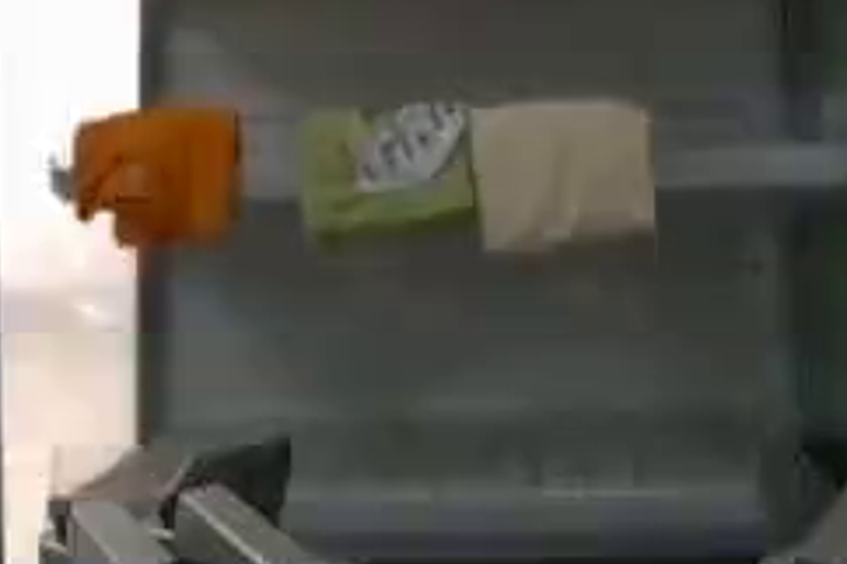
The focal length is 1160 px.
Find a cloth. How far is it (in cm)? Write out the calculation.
Location: (561, 155)
Edge pixels: (477, 176), (652, 176)
Apparent size = 652 - 477 = 175 px
Physical size ≈ 18.7 cm
Distance from the camera = focal length × physical size / apparent size = 1160 × 18.7 / 175 = 124.0 cm
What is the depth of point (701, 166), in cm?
125.6
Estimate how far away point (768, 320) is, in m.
1.596
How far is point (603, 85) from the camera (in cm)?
163.9
